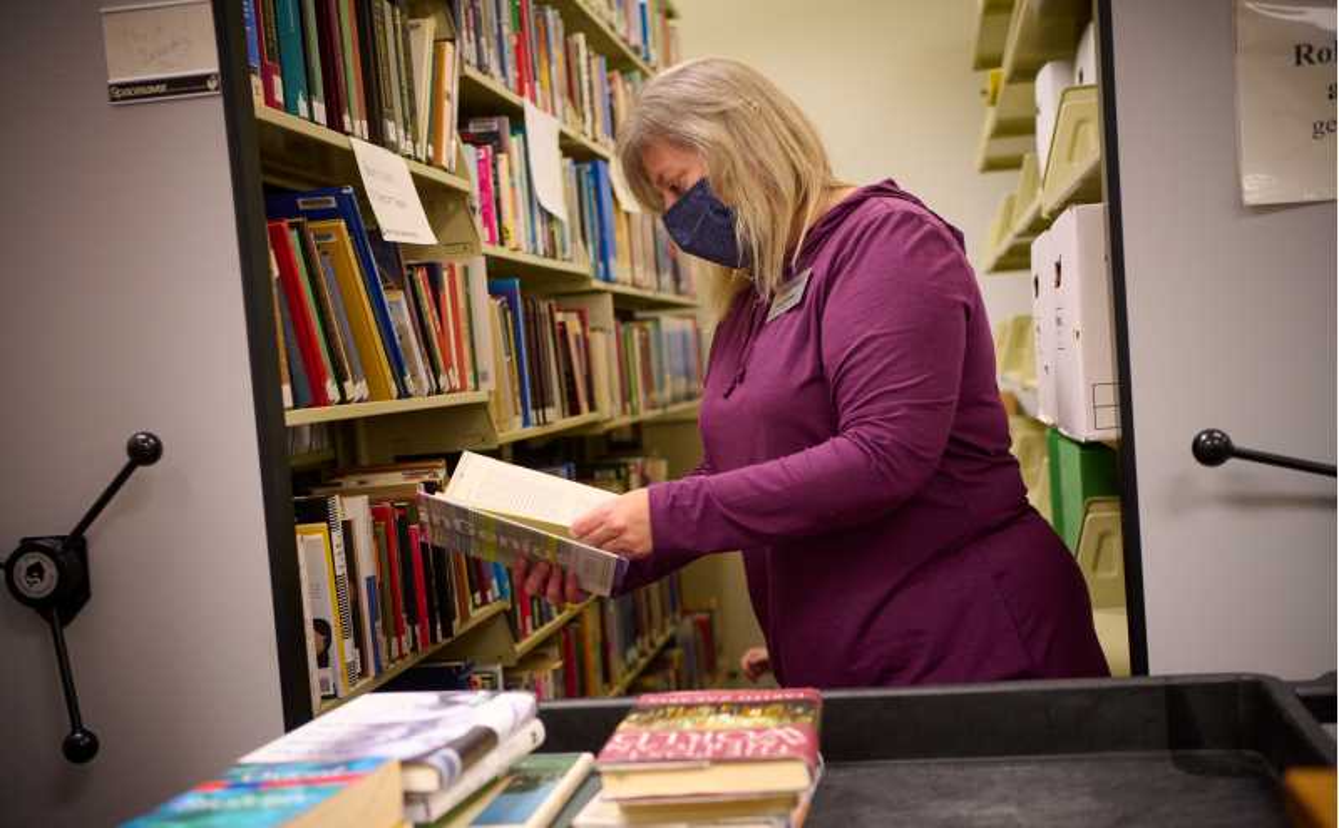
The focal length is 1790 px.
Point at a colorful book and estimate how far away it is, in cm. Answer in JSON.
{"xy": [409, 735], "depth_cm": 143.5}
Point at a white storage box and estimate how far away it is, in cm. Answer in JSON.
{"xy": [1083, 325], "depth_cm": 223.7}
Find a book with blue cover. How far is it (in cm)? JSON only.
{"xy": [362, 250], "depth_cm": 233.8}
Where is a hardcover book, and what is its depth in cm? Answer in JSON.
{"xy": [713, 746], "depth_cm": 139.7}
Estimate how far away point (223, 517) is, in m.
1.921
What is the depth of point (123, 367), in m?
1.929
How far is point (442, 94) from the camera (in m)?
2.722
